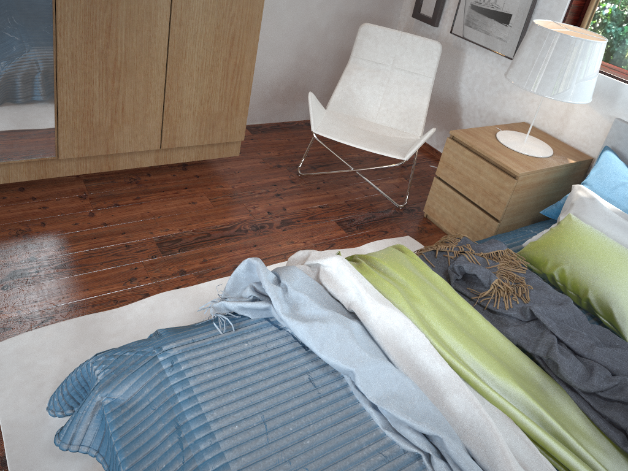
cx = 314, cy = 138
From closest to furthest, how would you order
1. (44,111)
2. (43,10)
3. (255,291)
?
1. (255,291)
2. (43,10)
3. (44,111)

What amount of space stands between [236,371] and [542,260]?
124cm

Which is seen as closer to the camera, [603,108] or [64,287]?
[64,287]

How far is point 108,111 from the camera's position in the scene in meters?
2.30

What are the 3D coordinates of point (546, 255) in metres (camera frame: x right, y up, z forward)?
(0.87, -0.44, 2.01)

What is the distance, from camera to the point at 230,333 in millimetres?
1513

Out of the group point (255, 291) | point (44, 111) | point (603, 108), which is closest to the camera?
point (255, 291)

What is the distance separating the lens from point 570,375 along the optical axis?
1.45 meters

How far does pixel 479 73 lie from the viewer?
324 centimetres

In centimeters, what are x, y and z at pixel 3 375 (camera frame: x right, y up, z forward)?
(-92, -70, 158)

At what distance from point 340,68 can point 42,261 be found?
2263 millimetres

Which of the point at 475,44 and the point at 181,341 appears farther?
the point at 475,44

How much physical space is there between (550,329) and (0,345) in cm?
169

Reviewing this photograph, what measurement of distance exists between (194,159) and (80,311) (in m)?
0.99

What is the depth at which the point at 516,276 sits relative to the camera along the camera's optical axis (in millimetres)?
1912

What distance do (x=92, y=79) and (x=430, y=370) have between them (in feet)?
5.52

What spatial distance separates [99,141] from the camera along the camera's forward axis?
2.34m

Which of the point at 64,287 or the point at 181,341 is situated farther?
the point at 64,287

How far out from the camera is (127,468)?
4.00 feet

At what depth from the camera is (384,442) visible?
1.30 metres

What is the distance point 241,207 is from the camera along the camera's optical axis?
2.62 metres

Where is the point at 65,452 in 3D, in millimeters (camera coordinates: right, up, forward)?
(-658, -832, 1418)

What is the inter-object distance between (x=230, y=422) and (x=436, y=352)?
1.91 feet
